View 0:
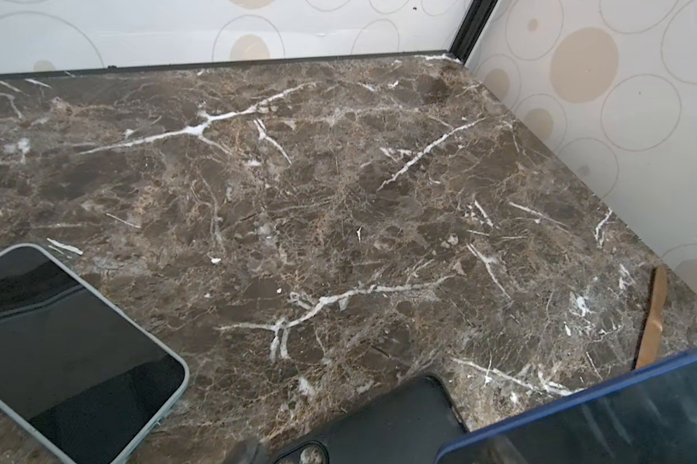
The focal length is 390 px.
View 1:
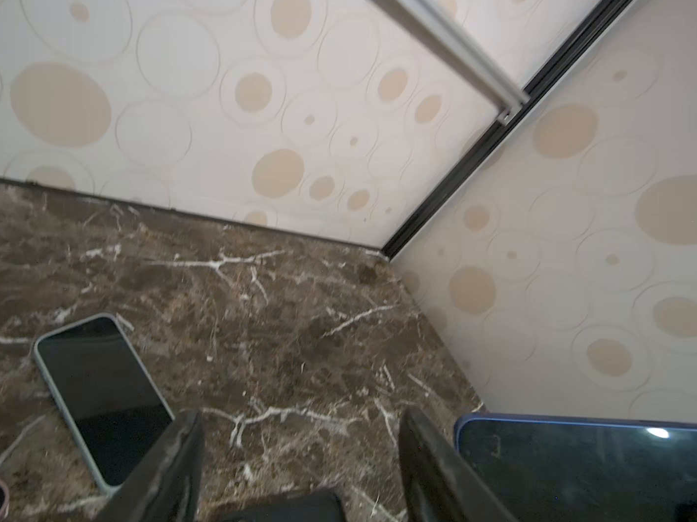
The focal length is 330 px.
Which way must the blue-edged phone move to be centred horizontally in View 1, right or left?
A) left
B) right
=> A)
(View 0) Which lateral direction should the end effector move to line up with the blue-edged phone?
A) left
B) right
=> A)
